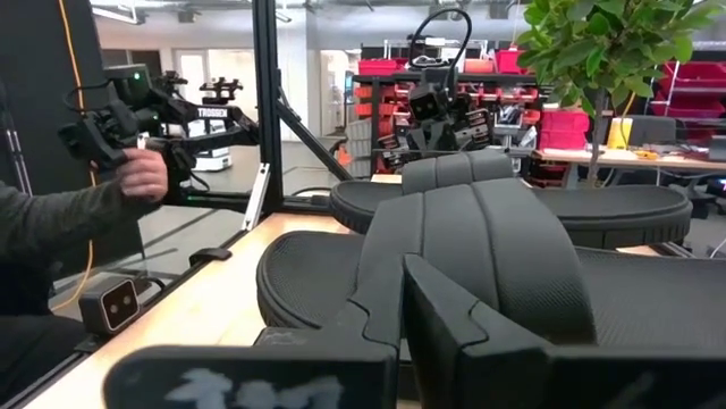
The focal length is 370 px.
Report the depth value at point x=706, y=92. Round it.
3.4 m

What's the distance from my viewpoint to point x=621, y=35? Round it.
0.4 m

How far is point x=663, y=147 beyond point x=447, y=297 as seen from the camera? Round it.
2.1 m

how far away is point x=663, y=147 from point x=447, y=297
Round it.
2.8 m

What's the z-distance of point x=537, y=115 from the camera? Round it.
2.0 m

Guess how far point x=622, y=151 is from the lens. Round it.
2.1 m

